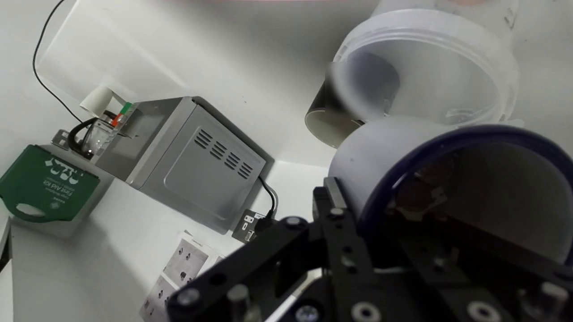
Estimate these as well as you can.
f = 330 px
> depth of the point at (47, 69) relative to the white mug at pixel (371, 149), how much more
97.5 centimeters
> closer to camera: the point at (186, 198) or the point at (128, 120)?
the point at (186, 198)
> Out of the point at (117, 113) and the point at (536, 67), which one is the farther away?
the point at (117, 113)
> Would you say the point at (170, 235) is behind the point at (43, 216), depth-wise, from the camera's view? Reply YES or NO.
NO
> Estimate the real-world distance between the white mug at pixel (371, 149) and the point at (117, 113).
105.7 centimeters
